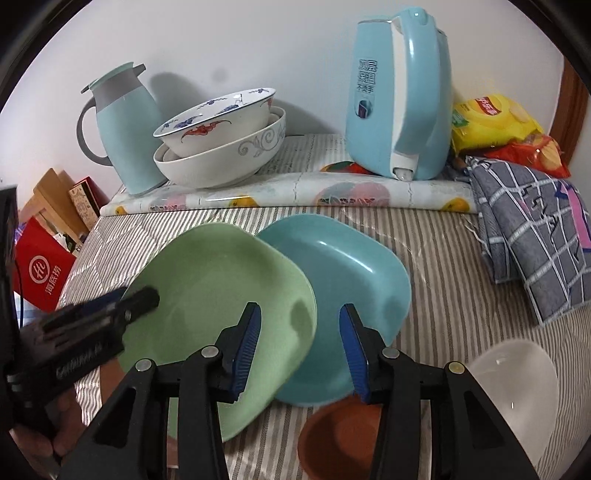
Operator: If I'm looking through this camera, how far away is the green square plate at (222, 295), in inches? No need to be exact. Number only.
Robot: 7
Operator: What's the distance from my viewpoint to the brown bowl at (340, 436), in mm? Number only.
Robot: 118
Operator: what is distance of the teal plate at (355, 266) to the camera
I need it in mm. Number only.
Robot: 192
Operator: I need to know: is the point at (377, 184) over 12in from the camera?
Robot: no
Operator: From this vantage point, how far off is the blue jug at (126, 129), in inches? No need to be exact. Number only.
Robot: 9
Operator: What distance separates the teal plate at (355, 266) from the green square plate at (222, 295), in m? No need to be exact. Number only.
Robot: 0.11
